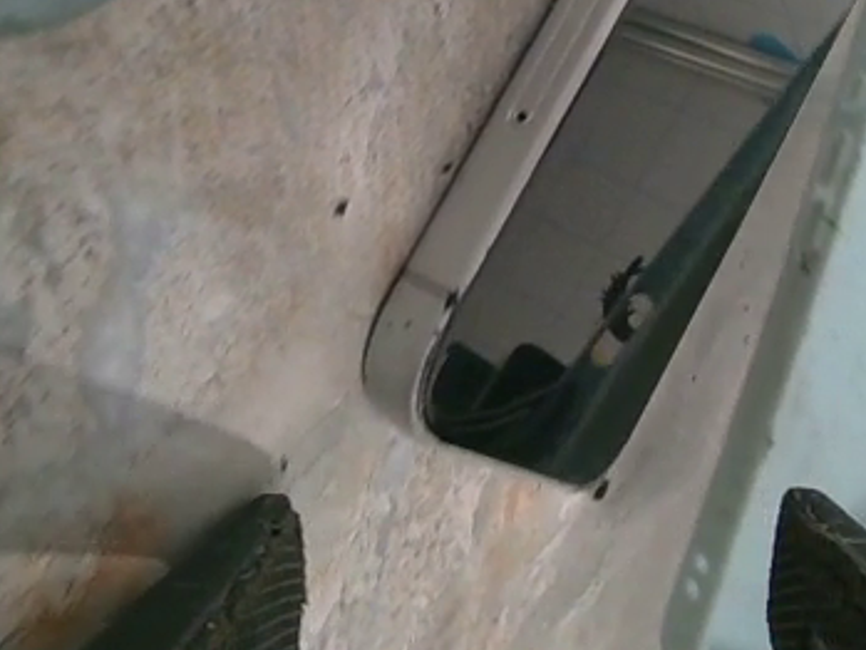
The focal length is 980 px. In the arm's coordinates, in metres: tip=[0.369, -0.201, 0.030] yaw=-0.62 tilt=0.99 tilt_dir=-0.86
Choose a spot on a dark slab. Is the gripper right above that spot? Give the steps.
Dark slab: at (728, 33)
Where the gripper would land: (362, 441)
Offset right in the image ≈ 0.075 m
Offset up in the image ≈ 0.017 m
Image right, in the arm's axes = (cos(yaw), sin(yaw)) = (cos(-0.62), sin(-0.62)) = (0.814, -0.581)
Image up, in the arm's axes = (-sin(yaw), cos(yaw)) = (0.581, 0.814)
Move = offset right × image right + offset up × image up = 0.075 × (0.814, -0.581) + 0.017 × (0.581, 0.814) = (0.071, -0.030) m
New position = tip + move = (0.369, -0.201) + (0.071, -0.030) = (0.440, -0.231) m
Distance to move = √(0.071² + (-0.030)²) = 0.077 m
Lined up (within 0.02 m)? 0.077 ≥ 0.02, so no
